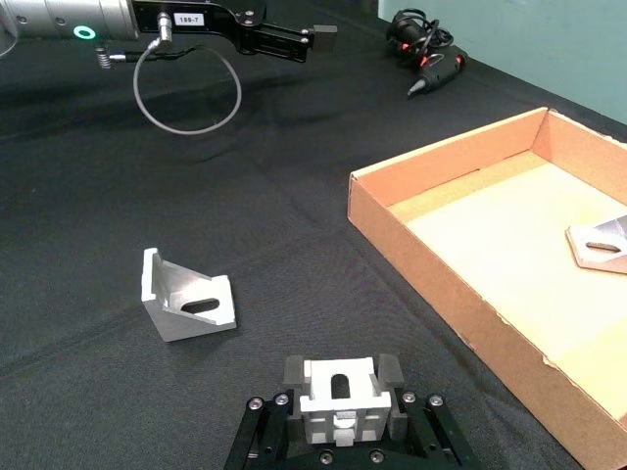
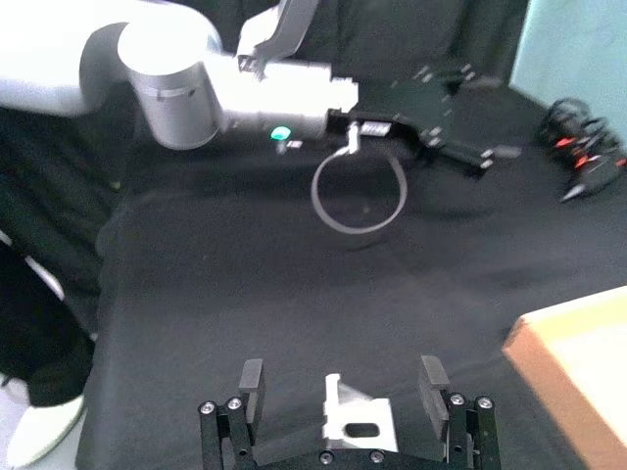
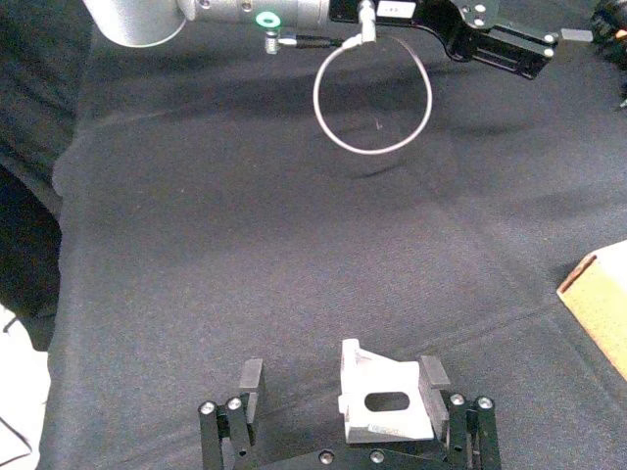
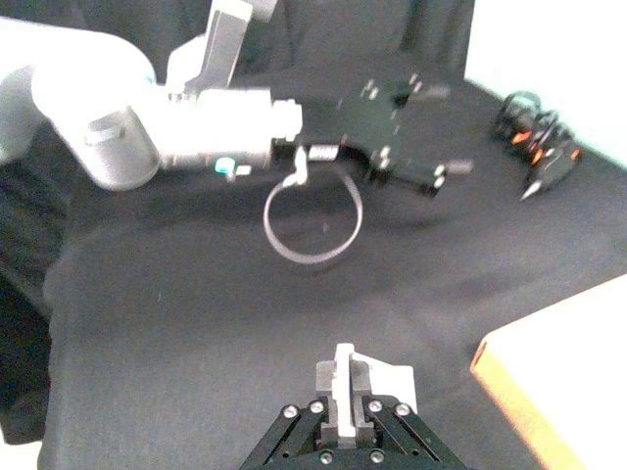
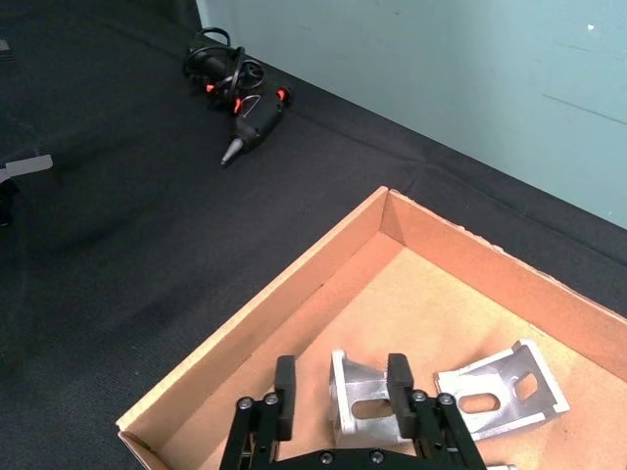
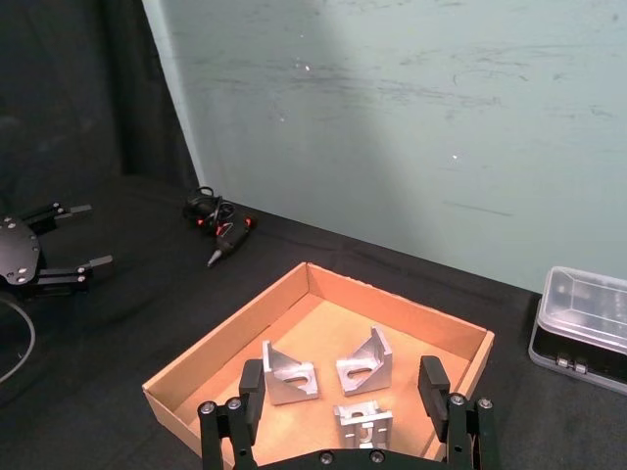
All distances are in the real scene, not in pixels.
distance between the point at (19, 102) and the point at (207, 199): 48 cm.
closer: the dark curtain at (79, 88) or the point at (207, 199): The point at (207, 199).
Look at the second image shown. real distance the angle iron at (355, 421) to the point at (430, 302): 12 cm.
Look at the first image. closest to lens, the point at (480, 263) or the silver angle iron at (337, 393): The silver angle iron at (337, 393).
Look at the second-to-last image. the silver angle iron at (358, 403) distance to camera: 20 cm.
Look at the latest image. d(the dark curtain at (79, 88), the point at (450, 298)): 83 cm.
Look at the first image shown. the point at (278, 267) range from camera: 25 cm.
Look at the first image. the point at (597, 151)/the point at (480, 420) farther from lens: The point at (597, 151).
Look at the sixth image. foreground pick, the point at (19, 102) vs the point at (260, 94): The point at (19, 102).
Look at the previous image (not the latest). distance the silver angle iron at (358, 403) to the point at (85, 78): 43 cm.
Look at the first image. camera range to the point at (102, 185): 31 cm.
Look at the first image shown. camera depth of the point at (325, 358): 20 cm.
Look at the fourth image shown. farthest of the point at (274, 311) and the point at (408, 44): The point at (408, 44).
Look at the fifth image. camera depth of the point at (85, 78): 41 cm.
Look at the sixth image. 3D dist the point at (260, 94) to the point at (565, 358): 79 cm.
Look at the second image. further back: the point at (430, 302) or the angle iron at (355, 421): The point at (430, 302).
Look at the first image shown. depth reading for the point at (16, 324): 22 cm.
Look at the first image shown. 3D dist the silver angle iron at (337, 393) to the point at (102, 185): 26 cm.
